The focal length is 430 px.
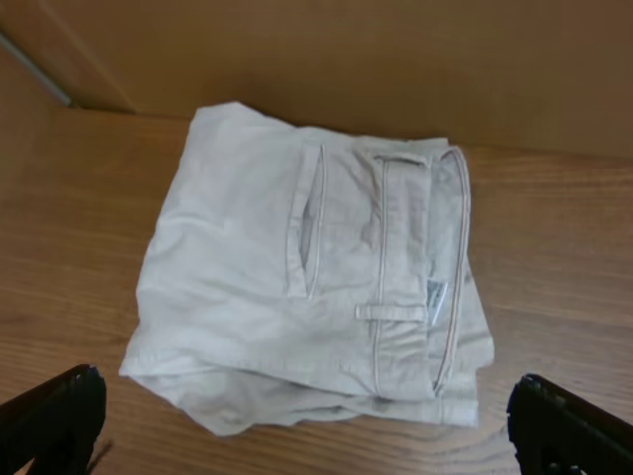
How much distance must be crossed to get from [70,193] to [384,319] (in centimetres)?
37.0

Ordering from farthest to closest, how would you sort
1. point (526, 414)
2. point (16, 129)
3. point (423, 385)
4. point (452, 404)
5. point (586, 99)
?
point (16, 129), point (586, 99), point (452, 404), point (423, 385), point (526, 414)

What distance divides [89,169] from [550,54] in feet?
1.520

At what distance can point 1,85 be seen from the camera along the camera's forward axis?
448mm

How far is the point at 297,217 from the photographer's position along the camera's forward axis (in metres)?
0.374

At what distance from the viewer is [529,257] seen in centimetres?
37.8

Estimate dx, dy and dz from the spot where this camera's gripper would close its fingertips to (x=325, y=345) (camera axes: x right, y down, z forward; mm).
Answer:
(9, 47, 227)

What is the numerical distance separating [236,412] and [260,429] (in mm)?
28

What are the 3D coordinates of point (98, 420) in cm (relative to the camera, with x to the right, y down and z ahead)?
(-4.8, 4.0, 9.2)

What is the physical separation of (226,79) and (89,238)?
215mm

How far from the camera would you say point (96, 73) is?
446 millimetres

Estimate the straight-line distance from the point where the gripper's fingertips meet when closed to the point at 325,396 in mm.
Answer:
240

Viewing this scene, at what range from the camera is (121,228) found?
1.443ft

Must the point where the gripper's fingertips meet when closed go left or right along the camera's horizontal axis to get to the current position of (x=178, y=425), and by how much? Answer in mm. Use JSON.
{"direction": "left", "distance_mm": 111}

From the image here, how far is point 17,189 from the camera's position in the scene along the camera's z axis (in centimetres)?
48.1

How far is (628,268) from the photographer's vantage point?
0.364 metres

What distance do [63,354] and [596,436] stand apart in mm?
429

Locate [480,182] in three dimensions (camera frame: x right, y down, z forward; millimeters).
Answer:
(159, -53, 416)

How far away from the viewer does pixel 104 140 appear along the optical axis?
0.497 m

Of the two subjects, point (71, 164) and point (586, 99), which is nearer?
point (586, 99)

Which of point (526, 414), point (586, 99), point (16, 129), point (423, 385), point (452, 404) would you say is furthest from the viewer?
point (16, 129)

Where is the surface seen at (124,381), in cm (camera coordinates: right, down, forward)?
(-16.8, 12.6, 36.9)

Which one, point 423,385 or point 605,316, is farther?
point 605,316

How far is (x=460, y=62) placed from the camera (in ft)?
1.088

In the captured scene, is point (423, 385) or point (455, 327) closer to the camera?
point (423, 385)

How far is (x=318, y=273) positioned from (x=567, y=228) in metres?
0.228

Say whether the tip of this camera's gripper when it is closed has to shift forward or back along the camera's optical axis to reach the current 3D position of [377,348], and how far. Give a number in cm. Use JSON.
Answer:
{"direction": "forward", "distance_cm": 22.6}
